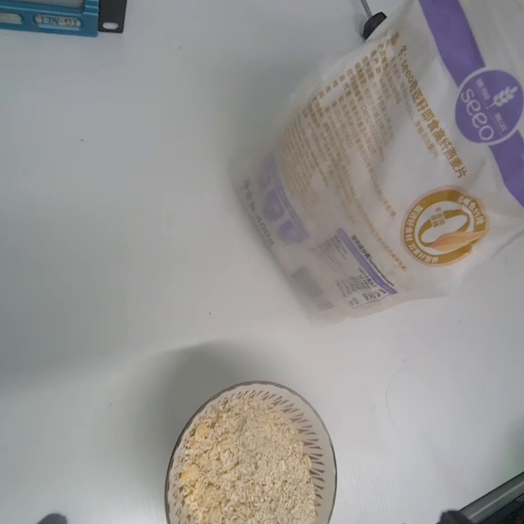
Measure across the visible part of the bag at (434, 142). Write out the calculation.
True size ≈ 13.0 cm
Edges: (372, 35), (498, 251)
Size in pixels = √((498 − 372)² + (251 − 35)²) = 250 px
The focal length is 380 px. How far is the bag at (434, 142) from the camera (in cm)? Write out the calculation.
Depth = focal length × true size / size in pixels = 380 × 13.0 / 250 = 19.8 cm
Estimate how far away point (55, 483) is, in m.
0.24
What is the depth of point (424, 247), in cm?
21.6
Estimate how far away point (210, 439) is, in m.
0.25
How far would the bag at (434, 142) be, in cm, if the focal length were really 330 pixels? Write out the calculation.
Depth = focal length × true size / size in pixels = 330 × 13.0 / 250 = 17.2 cm
